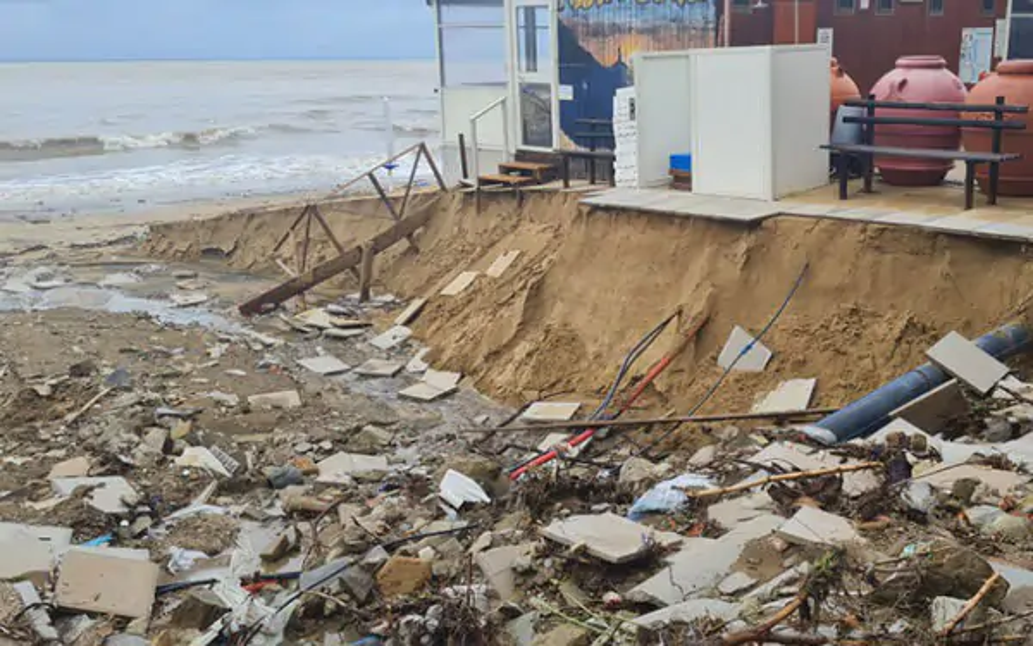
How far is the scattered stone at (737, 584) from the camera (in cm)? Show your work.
Endpoints: (719, 593), (756, 578)
Real span ≈ 19.7 cm
Span in pixels = √((756 - 719)² + (593 - 578)²) = 40 px
Focal length ≈ 1050 px
Depth = focal length · real span / span in pixels = 1050 · 19.7 / 40 = 517.1 cm
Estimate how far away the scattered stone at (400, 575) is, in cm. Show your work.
Endpoints: (376, 576), (431, 575)
Real span ≈ 32.7 cm
Span in pixels = √((431 - 376)² + (576 - 575)²) = 55 px
Depth = focal length · real span / span in pixels = 1050 · 32.7 / 55 = 624.3 cm
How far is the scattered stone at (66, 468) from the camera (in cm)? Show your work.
Endpoints: (49, 471), (91, 467)
Real span ≈ 35.6 cm
Span in pixels = √((91 - 49)² + (471 - 467)²) = 42 px
Depth = focal length · real span / span in pixels = 1050 · 35.6 / 42 = 890.0 cm
